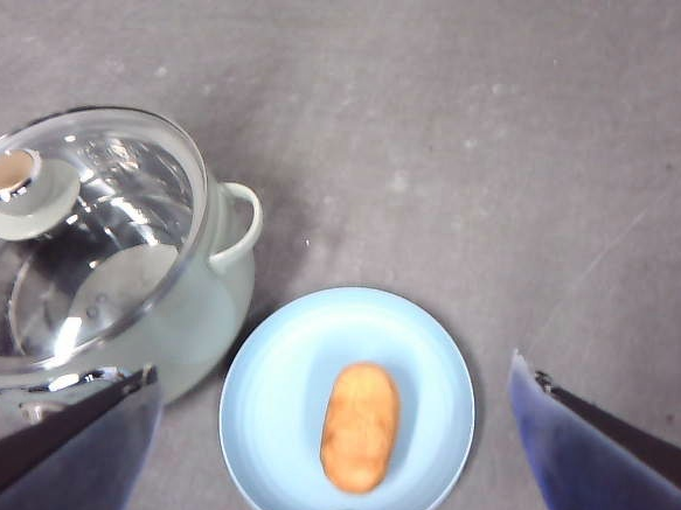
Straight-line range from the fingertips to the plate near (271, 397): 32.1 cm.
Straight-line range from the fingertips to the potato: 24.7 cm.
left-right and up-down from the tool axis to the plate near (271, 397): 5.6 cm left, then 18.0 cm down.
